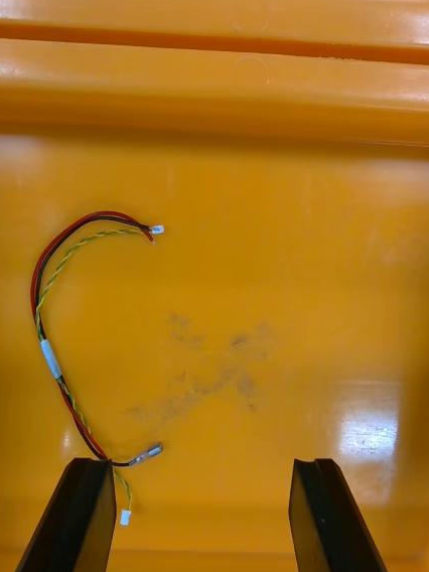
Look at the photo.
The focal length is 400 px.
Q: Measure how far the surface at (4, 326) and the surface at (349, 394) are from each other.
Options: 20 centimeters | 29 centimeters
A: 20 centimeters
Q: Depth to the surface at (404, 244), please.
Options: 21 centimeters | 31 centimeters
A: 21 centimeters
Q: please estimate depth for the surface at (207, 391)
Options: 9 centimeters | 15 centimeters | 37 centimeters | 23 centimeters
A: 23 centimeters
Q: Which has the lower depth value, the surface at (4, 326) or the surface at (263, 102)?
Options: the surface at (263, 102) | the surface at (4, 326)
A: the surface at (263, 102)
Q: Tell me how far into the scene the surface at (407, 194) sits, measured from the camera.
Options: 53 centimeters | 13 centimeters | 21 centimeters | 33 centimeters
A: 21 centimeters
